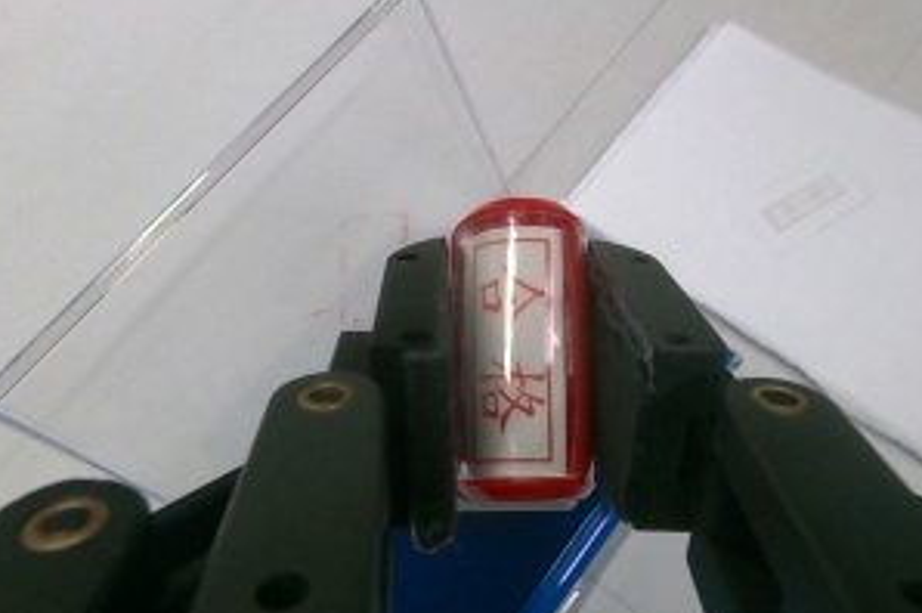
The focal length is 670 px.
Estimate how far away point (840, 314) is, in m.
0.220
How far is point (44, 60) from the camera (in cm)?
28.7
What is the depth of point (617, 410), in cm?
9.4
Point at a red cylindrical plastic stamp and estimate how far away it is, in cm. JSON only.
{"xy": [518, 239], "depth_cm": 10.7}
